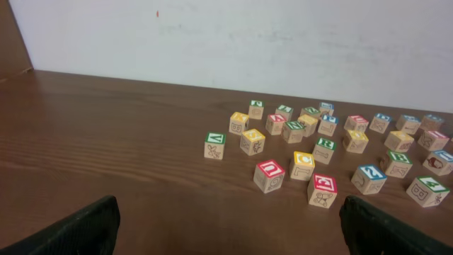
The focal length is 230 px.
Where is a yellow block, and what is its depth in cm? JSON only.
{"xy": [304, 159], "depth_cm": 34.1}
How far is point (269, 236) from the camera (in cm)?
26.2
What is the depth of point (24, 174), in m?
0.31
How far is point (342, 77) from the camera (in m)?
0.59
